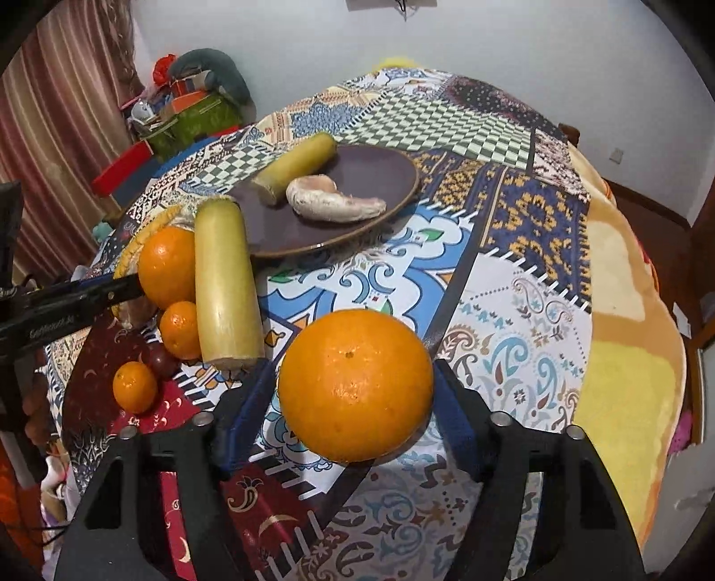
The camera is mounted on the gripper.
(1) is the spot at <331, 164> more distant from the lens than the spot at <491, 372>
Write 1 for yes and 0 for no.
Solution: 1
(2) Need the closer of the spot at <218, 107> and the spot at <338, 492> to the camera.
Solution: The spot at <338, 492>
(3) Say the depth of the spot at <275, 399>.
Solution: 13.1cm
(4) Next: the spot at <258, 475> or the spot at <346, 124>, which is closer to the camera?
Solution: The spot at <258, 475>
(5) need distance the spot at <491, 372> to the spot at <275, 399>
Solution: 10.9cm
